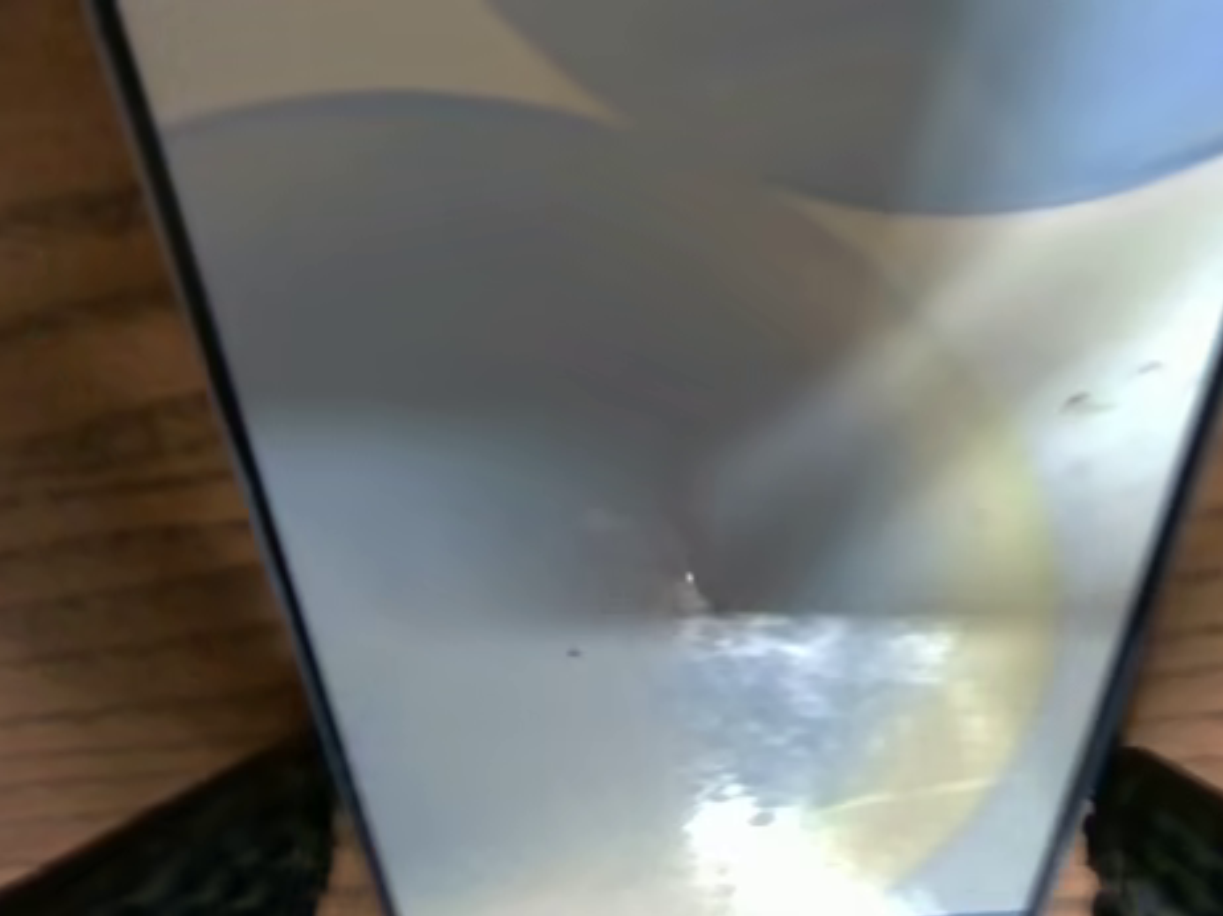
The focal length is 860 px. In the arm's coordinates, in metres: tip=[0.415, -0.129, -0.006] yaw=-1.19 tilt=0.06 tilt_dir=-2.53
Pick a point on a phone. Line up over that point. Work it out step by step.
Phone: pixel (724, 300)
Going straight down, the gripper lands at: (708, 783)
Gap right in the picture ≈ 0.001 m
Gap up in the picture ≈ 0.056 m
Picture right, in the arm's axes = (cos(yaw), sin(yaw)) = (cos(-1.19), sin(-1.19)) = (0.372, -0.928)
Picture up, in the arm's axes = (-sin(yaw), cos(yaw)) = (0.928, 0.372)
Move = gap right × picture right + gap up × picture up = 0.001 × (0.372, -0.928) + 0.056 × (0.928, 0.372) = (0.052, 0.020) m
Target = tip + move = (0.415, -0.129) + (0.052, 0.020) = (0.467, -0.109) m
Distance to move = √(0.052² + 0.020²) = 0.056 m
Lined up to begin with (within 0.02 m)? 0.056 ≥ 0.02, so no
